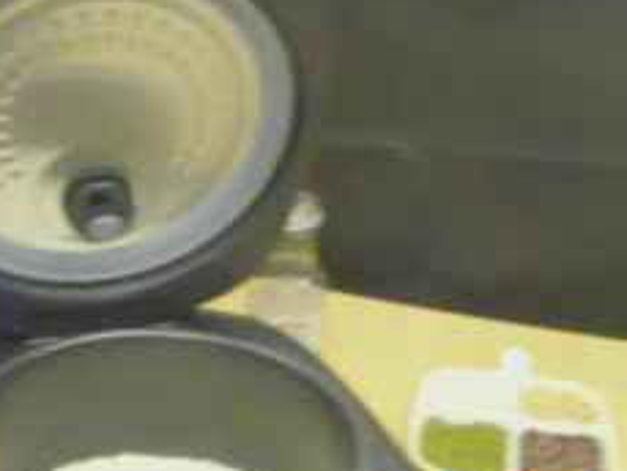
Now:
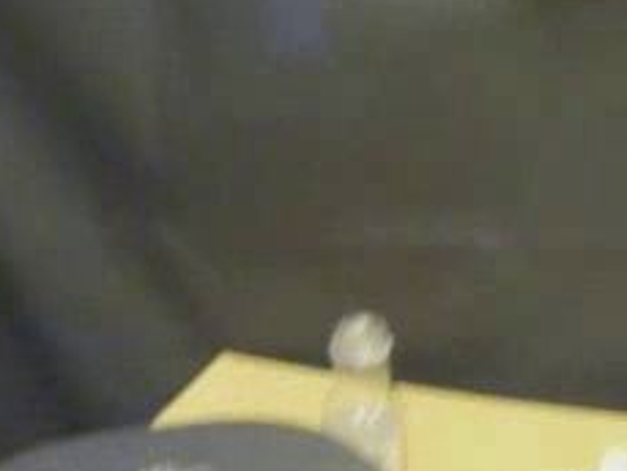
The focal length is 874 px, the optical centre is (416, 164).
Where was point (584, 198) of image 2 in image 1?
[495, 110]
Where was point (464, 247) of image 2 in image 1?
[378, 151]
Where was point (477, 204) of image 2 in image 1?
[395, 109]
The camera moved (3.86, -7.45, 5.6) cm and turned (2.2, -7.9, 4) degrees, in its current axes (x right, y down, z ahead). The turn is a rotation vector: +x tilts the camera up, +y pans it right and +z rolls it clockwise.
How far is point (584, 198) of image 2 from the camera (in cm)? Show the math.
In image 1: (495, 110)
Lens distortion: too large to triangulate
Estimated depth ≈ 80.7 cm
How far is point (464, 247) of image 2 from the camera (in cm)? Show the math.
In image 1: (378, 151)
Lens distortion: too large to triangulate
Estimated depth ≈ 84.1 cm
